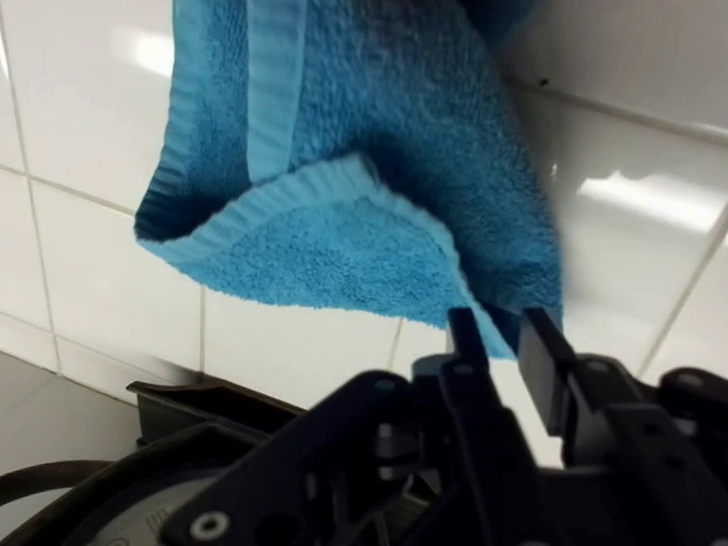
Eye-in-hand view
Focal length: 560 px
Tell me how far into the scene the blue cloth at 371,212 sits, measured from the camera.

188 millimetres

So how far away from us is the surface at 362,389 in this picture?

118 millimetres

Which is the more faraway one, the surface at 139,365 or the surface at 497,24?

The surface at 139,365

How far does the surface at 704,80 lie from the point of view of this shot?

182 millimetres

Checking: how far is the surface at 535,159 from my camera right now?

215 millimetres

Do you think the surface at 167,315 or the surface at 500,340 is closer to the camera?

The surface at 500,340

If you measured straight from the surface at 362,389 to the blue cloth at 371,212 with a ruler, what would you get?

83 millimetres

